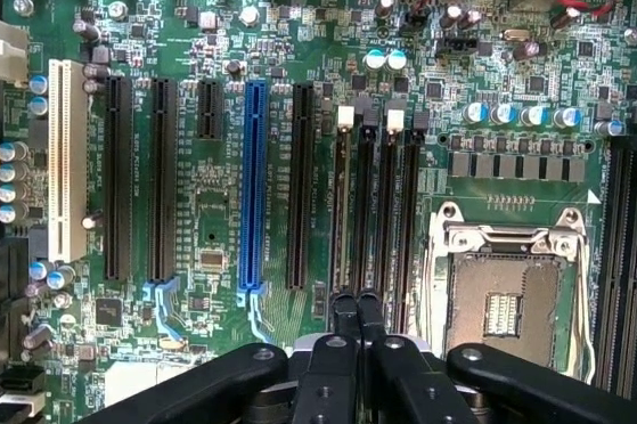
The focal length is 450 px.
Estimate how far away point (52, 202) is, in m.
0.19
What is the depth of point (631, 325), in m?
0.20
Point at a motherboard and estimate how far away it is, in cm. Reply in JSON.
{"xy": [245, 155], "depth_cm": 19.5}
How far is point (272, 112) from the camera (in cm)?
20.1
